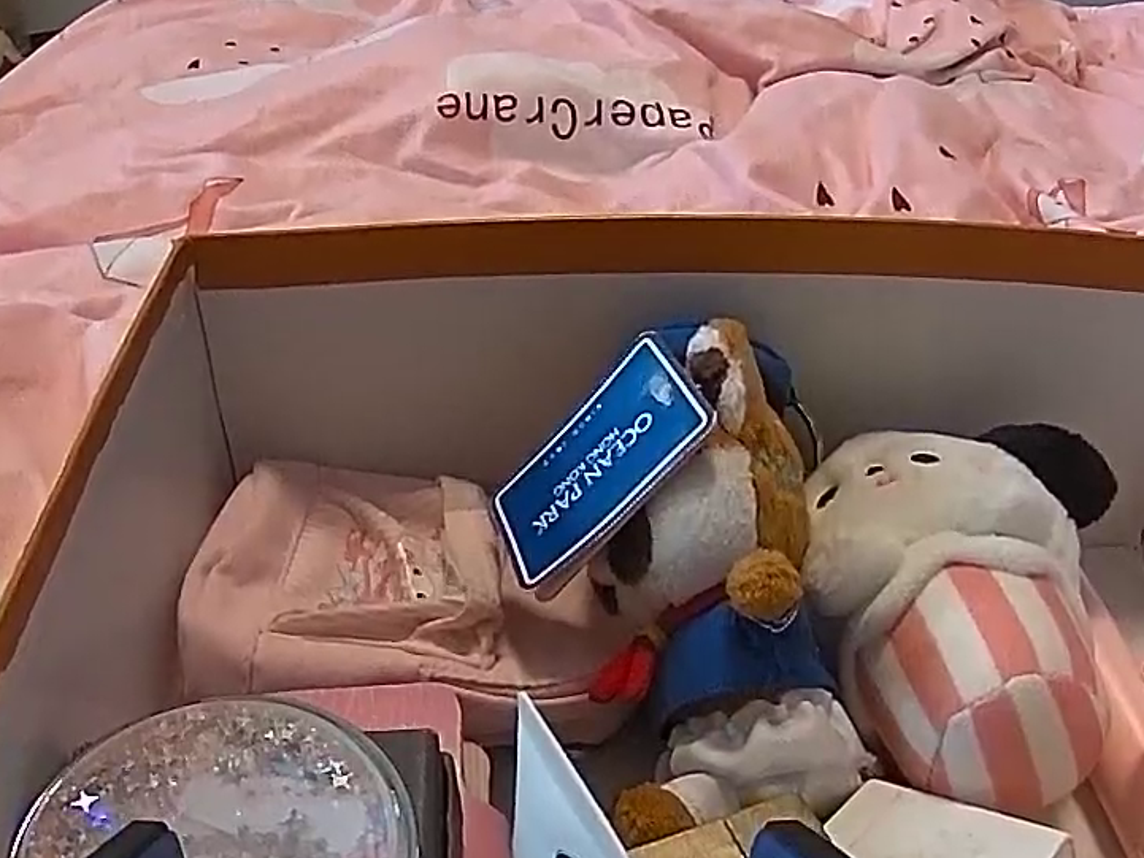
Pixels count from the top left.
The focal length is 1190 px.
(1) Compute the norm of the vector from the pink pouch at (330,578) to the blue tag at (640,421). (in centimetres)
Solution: around 9 cm
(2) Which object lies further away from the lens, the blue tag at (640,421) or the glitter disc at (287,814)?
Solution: the blue tag
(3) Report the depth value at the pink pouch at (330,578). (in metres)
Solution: around 0.31 m
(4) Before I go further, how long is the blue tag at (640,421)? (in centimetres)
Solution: around 6 cm
